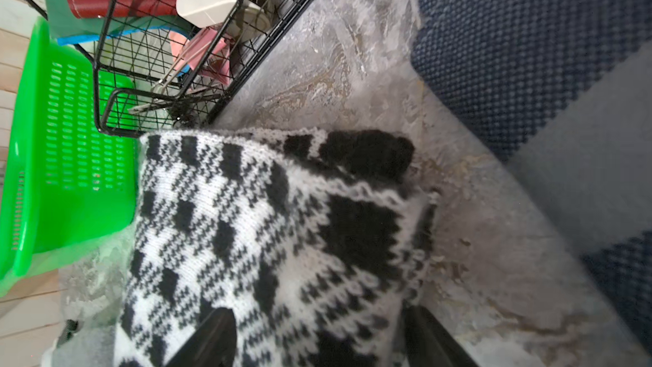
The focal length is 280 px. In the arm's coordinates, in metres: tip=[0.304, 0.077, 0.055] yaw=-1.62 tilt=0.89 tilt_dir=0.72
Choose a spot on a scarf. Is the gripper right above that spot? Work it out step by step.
Scarf: pixel (263, 239)
Spot straight below the gripper: (328, 323)
Gap right in the image ≈ -0.037 m
Gap up in the image ≈ 0.023 m
Image right, in the arm's axes = (cos(yaw), sin(yaw)) = (cos(-1.62), sin(-1.62)) = (-0.049, -0.999)
Image up, in the arm's axes = (-sin(yaw), cos(yaw)) = (0.999, -0.049)
Move = gap right · image right + gap up · image up = -0.037 · (-0.049, -0.999) + 0.023 · (0.999, -0.049) = (0.025, 0.036) m
Goal = tip + move = (0.304, 0.077) + (0.025, 0.036) = (0.329, 0.113) m
Length of the move = √(0.025² + 0.036²) = 0.044 m
Lined up (within 0.02 m)? 0.044 ≥ 0.02, so no
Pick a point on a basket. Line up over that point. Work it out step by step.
Basket: pixel (63, 156)
Spot straight below the gripper: (328, 323)
Gap right in the image ≈ -0.328 m
Gap up in the image ≈ 0.080 m
Image right, in the arm's axes = (cos(yaw), sin(yaw)) = (cos(-1.62), sin(-1.62)) = (-0.049, -0.999)
Image up, in the arm's axes = (-sin(yaw), cos(yaw)) = (0.999, -0.049)
Move = gap right · image right + gap up · image up = -0.328 · (-0.049, -0.999) + 0.080 · (0.999, -0.049) = (0.096, 0.324) m
Goal = tip + move = (0.304, 0.077) + (0.096, 0.324) = (0.400, 0.401) m
Length of the move = √(0.096² + 0.324²) = 0.338 m
Lined up before the move (within 0.02 m)? 0.338 ≥ 0.02, so no
